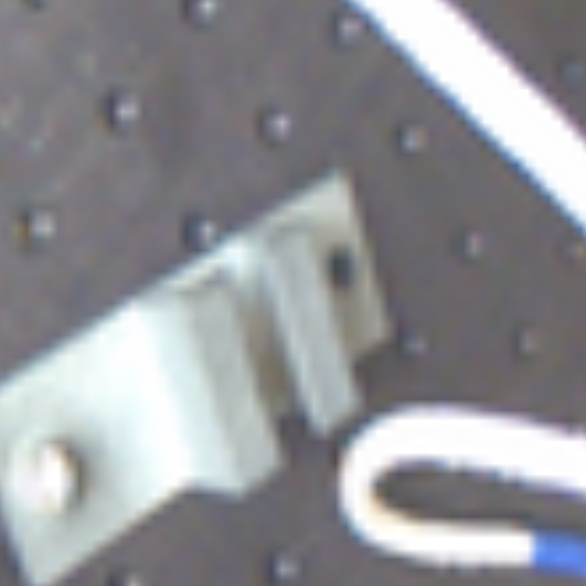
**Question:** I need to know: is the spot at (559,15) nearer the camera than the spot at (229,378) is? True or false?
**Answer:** False

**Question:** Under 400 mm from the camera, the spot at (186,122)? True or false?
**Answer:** True

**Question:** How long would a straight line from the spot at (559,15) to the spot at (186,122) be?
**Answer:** 109 mm

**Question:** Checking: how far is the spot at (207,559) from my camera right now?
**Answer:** 226 mm

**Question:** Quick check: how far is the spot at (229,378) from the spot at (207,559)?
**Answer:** 40 mm

